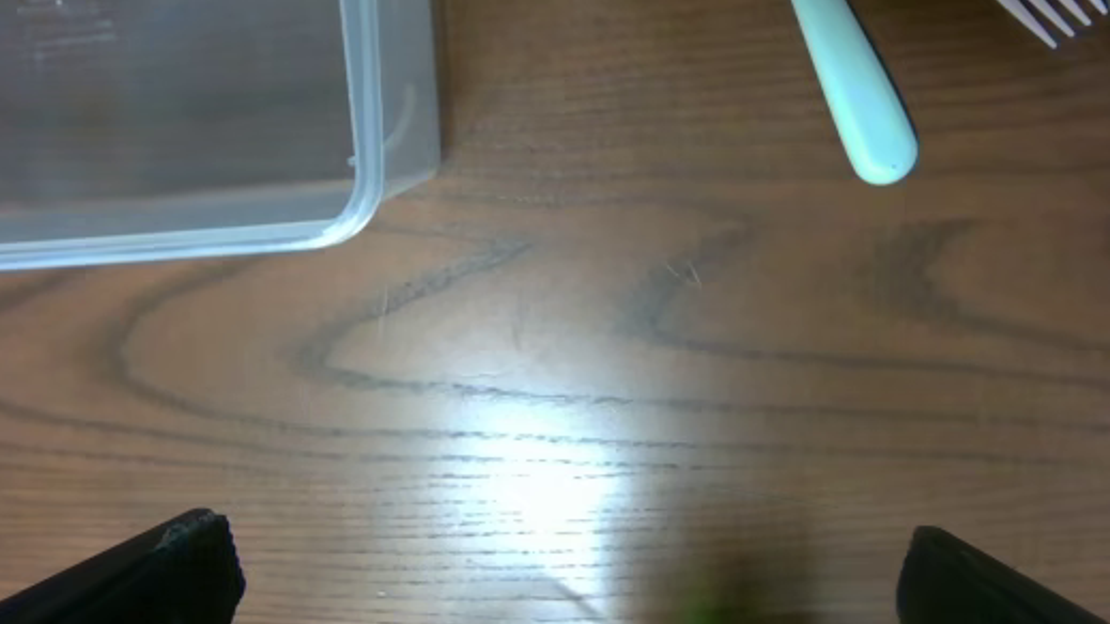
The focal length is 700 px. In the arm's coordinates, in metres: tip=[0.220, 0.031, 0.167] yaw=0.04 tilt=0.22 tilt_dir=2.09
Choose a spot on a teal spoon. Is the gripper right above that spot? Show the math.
Teal spoon: pixel (875, 133)
Spot straight below the gripper: (608, 306)
Offset right in the picture ≈ 0.090 m
Offset up in the picture ≈ 0.065 m
Picture right, in the arm's axes = (cos(yaw), sin(yaw)) = (cos(0.04), sin(0.04)) = (0.999, 0.040)
Picture up, in the arm's axes = (-sin(yaw), cos(yaw)) = (-0.040, 0.999)
Move = offset right * picture right + offset up * picture up = 0.090 * (0.999, 0.040) + 0.065 * (-0.040, 0.999) = (0.087, 0.069) m
Goal = tip + move = (0.220, 0.031) + (0.087, 0.069) = (0.307, 0.100) m
Length of the move = sqrt(0.087^2 + 0.069^2) = 0.111 m
Lined up (within 0.02 m)? 0.111 >= 0.02, so no
